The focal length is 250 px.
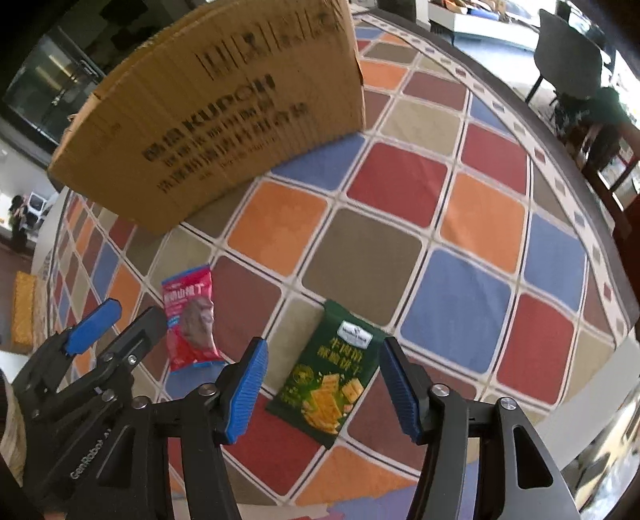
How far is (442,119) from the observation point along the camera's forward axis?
184mm

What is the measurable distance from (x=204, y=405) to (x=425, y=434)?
71 millimetres

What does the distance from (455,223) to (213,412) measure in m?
0.184

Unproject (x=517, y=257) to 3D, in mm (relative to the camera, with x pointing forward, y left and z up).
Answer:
(144, -146, 14)

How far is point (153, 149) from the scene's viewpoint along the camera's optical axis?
0.125m

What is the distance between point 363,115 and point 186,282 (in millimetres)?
204

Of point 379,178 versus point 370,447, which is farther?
point 379,178

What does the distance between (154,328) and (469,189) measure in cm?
23.9

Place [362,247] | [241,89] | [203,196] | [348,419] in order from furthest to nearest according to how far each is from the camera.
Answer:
[203,196], [362,247], [348,419], [241,89]

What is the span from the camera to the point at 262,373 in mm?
108

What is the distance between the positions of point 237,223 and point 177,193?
61 millimetres

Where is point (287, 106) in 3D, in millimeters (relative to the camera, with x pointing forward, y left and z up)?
(142, 25, 119)

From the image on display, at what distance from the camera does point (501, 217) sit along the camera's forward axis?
153mm

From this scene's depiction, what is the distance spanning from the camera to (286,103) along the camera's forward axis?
13.9cm

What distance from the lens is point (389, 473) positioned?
124 mm

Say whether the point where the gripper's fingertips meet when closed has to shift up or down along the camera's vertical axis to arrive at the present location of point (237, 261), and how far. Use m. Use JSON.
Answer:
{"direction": "up", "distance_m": 0.048}

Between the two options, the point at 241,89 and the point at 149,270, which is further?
the point at 149,270

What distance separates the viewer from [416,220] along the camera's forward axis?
0.549 ft

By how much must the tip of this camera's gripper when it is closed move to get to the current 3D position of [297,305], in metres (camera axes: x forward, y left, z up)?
(0.042, 0.019, 0.016)

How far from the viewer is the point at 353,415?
143 mm

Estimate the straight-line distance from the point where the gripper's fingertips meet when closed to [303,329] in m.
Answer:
0.040

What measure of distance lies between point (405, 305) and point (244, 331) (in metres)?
0.117

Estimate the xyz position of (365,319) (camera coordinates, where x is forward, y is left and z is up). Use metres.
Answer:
(0.159, -0.028, -0.029)

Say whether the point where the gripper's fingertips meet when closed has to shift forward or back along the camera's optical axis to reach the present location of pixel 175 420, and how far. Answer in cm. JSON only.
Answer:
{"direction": "back", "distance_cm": 6.7}

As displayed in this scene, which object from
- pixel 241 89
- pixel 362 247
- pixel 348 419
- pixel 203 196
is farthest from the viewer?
pixel 203 196

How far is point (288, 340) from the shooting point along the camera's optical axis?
0.547ft

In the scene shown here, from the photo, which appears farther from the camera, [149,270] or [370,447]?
[149,270]
